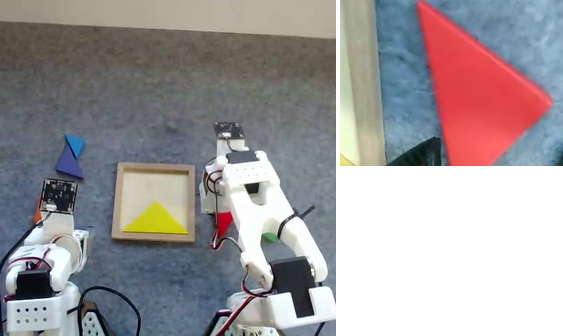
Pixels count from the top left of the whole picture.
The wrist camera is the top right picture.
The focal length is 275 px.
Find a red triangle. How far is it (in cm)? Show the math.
Location: (478, 109)
Endpoints: (436, 98), (528, 79)
Size in the image = √((528 - 436)² + (98 - 79)²) = 94 px
True size ≈ 3.9 cm
Depth = focal length · true size / size in the image = 275 · 3.9 / 94 = 11.4 cm
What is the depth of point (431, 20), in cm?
10.3
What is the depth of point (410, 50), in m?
0.115
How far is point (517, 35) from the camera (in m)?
0.111
